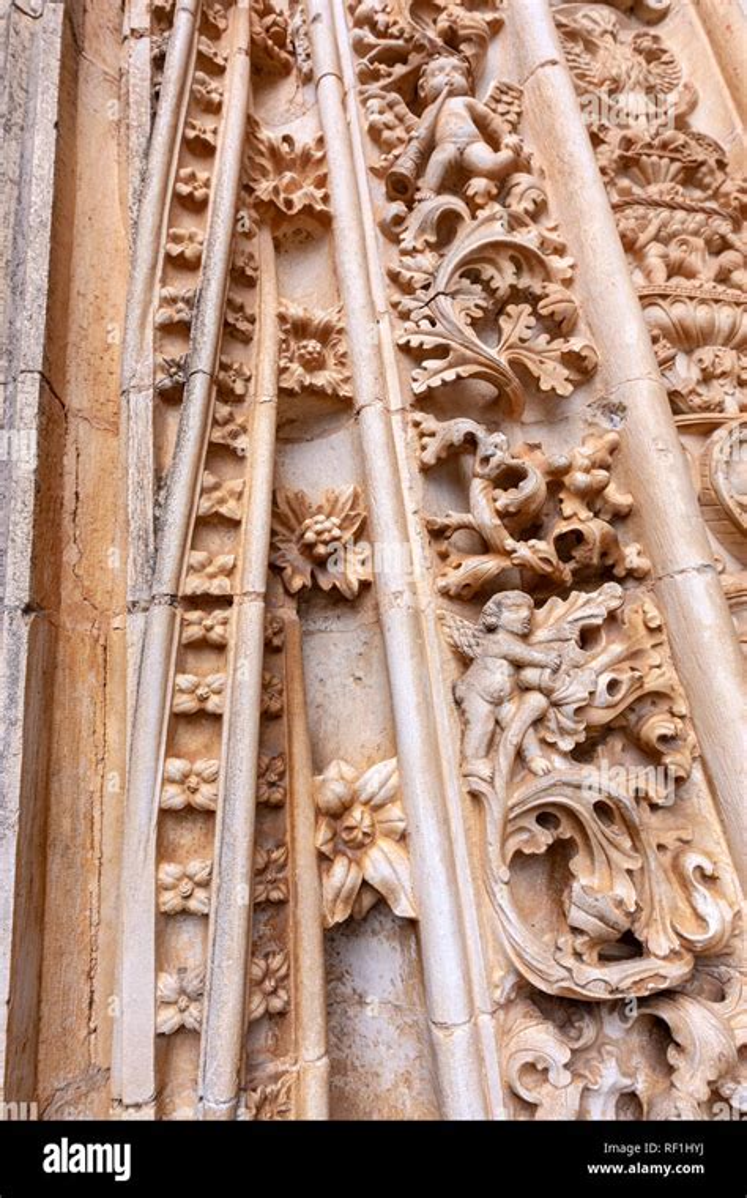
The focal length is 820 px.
How much more distant than the carved flower at (361,842) is the surface at (107,227)? [metres]
=> 0.4
What's the range from the camera to the surface at (672,831)? [metres]
=> 1.4
Is the carved human figure at (501,683) more than 0.7 metres from where the picture was taken?
=> Yes.
Tell me how far into the scene the surface at (404,861) sits, measured from the camera. [metres]
=> 1.4
